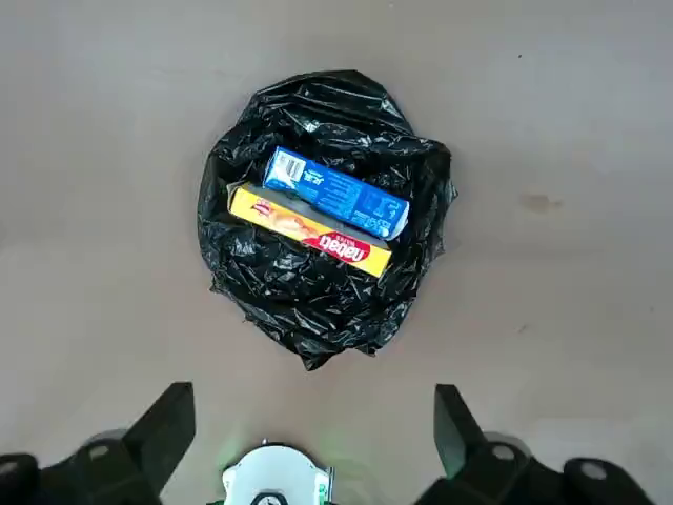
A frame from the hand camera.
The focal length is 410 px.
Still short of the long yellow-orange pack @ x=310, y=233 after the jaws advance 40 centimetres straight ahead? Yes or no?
no
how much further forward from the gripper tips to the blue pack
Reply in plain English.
35.8 centimetres more.
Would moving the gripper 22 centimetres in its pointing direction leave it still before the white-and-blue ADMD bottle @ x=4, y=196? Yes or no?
I don't see the white-and-blue ADMD bottle anywhere in the frame.
